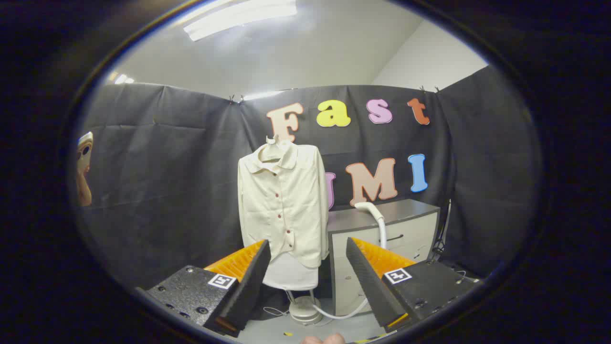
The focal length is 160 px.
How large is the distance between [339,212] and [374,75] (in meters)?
2.565

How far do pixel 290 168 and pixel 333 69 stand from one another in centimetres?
216.9

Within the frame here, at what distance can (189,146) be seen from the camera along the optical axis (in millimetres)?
694

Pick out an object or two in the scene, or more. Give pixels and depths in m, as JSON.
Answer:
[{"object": "grey cabinet", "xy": [410, 209], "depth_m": 0.643}, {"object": "white mannequin form", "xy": [291, 274], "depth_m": 0.659}, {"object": "cream button-up shirt", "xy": [282, 200], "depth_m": 0.666}]

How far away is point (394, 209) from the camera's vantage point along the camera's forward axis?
716 mm

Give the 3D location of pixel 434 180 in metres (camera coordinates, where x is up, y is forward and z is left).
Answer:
(-0.018, 0.911, -0.942)

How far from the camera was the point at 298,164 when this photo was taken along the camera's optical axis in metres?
0.683

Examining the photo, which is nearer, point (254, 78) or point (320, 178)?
point (320, 178)

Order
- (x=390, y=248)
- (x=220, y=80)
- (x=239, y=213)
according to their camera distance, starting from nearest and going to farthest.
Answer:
(x=390, y=248) < (x=239, y=213) < (x=220, y=80)

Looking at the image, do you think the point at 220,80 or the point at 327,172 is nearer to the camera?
the point at 327,172

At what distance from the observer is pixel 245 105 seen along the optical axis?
43.39 inches

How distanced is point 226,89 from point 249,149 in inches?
64.18

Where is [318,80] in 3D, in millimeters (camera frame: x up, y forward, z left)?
(1600, 1806, -118)

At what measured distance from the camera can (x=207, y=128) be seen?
2.660 ft

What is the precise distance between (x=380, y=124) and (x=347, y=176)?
0.501 meters

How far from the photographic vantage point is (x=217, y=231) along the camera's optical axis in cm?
76.9

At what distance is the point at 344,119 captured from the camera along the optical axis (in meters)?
1.007

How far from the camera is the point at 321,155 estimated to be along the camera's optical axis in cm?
101.2
